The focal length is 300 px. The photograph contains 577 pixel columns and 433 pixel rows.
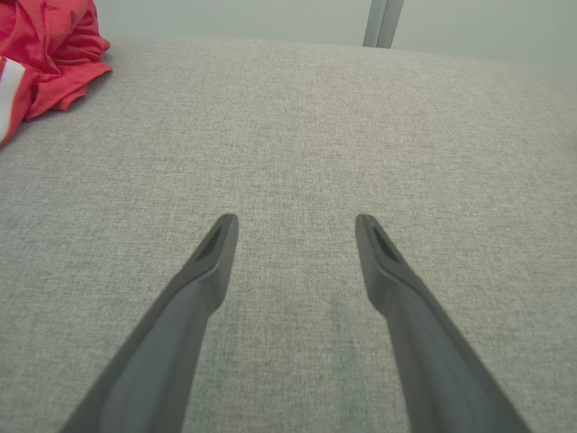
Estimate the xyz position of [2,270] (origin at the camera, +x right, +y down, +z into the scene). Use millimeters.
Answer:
(-140, 27, 138)

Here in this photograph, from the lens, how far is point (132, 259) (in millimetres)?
144

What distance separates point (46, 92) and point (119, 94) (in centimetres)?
5.0

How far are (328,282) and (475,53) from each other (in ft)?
2.598

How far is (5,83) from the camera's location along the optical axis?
0.185 metres

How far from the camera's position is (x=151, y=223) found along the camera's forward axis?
157 millimetres

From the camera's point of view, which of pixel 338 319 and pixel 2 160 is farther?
pixel 2 160

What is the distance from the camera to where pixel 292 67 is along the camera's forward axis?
0.936ft

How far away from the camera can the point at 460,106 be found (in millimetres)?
250

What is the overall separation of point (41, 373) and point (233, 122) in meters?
0.176

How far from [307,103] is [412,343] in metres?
0.210

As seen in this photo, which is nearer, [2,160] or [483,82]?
[2,160]

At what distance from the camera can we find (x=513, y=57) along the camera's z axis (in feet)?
2.197

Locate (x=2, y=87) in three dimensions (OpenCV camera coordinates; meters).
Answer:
(-0.193, -0.087, 0.184)

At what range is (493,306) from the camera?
14.0cm

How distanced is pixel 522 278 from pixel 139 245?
197mm

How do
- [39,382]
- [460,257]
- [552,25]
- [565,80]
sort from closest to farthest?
1. [39,382]
2. [460,257]
3. [565,80]
4. [552,25]

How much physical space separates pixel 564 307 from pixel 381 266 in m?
0.130

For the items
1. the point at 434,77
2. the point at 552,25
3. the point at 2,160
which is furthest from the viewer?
the point at 552,25

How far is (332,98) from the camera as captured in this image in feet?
0.804

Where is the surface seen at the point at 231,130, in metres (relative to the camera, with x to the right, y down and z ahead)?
(-0.041, -0.062, 0.209)

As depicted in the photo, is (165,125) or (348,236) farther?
(165,125)

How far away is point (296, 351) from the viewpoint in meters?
0.126
